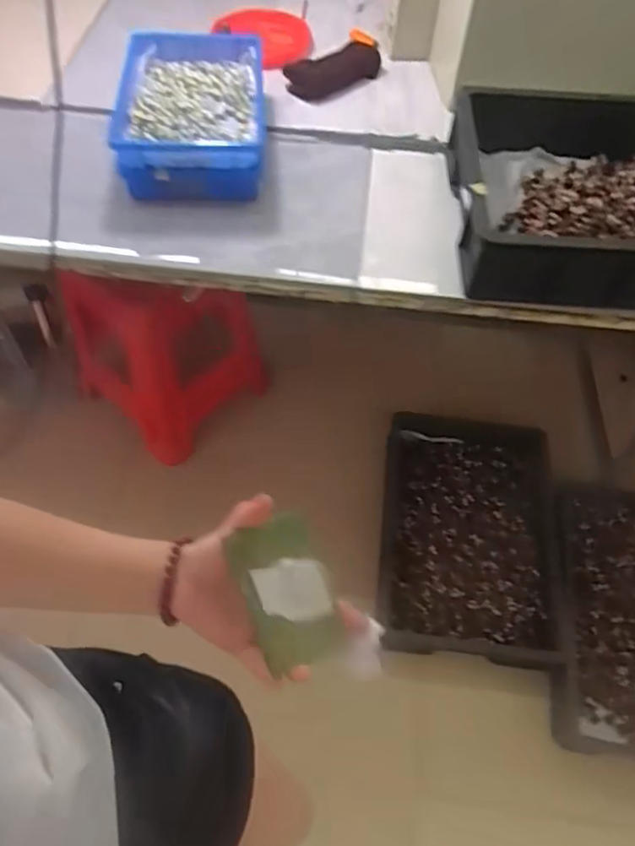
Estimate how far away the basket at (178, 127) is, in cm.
103.2
